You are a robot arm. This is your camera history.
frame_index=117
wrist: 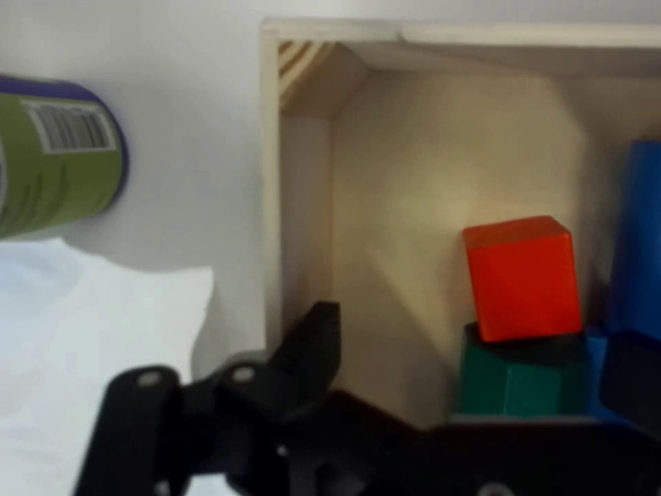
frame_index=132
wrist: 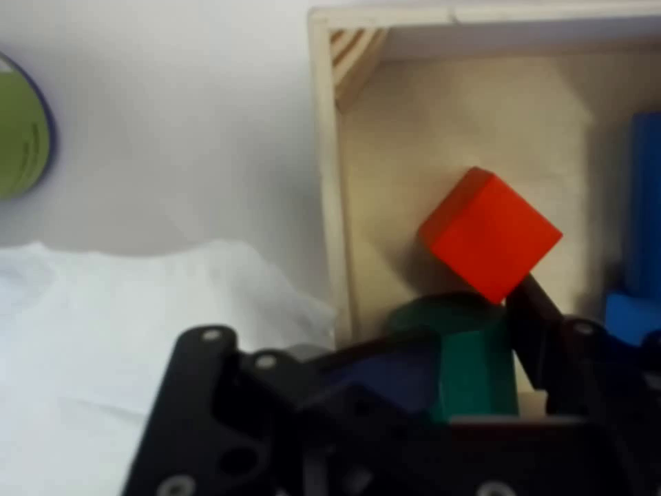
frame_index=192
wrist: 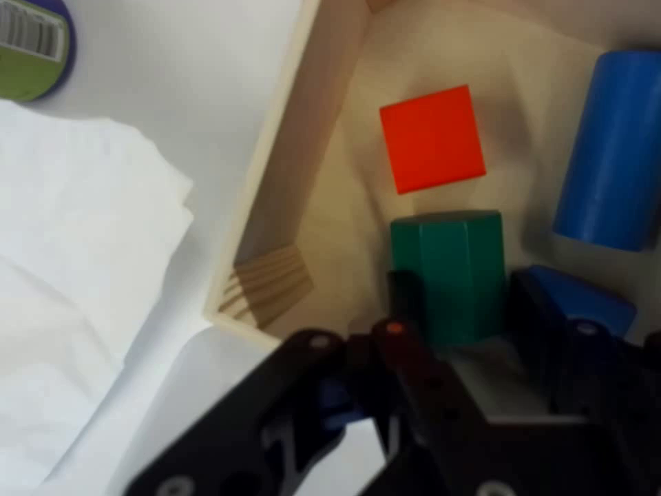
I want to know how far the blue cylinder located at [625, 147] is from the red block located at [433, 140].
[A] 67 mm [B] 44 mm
A
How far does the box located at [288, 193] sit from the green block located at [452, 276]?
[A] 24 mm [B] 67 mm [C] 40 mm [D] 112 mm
B
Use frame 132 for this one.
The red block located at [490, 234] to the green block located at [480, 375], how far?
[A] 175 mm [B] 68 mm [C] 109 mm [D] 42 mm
D
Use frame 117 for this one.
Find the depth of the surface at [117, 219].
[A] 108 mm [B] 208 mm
B
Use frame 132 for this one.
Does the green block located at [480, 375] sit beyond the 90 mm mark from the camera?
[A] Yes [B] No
A
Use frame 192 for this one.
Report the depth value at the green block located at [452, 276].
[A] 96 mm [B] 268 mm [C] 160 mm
C
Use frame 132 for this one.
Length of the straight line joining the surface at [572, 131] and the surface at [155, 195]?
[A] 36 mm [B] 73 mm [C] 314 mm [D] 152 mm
D
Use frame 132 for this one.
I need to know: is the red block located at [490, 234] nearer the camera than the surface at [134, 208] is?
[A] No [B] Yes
B
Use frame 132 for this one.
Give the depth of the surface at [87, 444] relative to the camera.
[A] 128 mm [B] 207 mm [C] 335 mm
B
